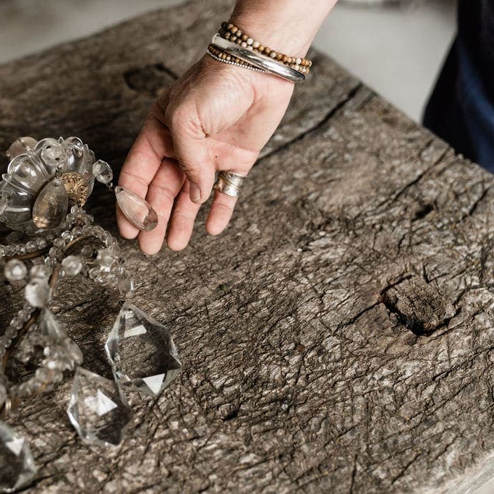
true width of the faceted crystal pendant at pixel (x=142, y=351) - 0.04 m
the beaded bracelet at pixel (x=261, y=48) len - 0.07 m
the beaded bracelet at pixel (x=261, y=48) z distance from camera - 0.73 m
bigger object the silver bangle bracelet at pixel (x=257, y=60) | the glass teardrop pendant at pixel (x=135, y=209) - the silver bangle bracelet
